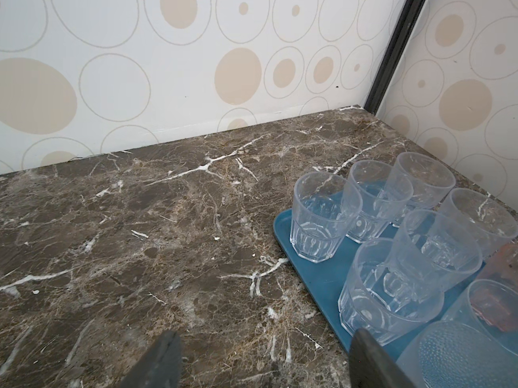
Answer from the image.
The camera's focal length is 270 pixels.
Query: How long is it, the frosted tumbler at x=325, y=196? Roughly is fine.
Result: 4 in
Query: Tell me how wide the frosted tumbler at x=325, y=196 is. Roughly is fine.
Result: 3 in
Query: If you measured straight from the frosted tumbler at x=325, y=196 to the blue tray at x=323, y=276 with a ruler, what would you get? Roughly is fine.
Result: 4 in
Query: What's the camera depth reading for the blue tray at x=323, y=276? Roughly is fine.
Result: 14 in
